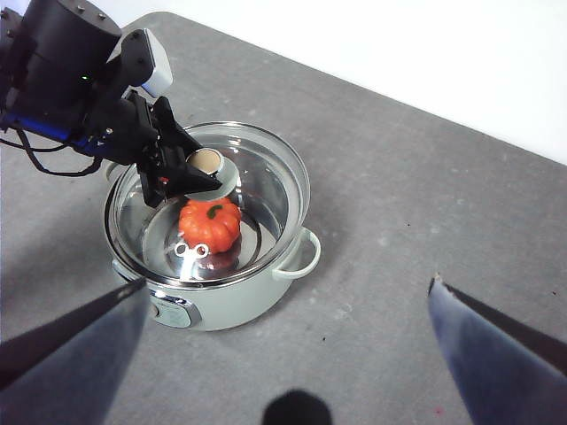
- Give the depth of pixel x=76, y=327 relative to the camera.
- Around 0.092 m.
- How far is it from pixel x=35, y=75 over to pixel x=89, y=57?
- They're about 0.042 m apart.
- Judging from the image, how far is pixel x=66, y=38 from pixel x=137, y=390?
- It comes to 0.388 m.
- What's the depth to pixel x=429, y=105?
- It's about 0.807 m away.
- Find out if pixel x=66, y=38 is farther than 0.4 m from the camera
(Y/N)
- N
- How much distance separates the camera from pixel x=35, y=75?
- It's about 0.301 m away.
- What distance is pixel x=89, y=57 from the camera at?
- It's about 0.307 m away.
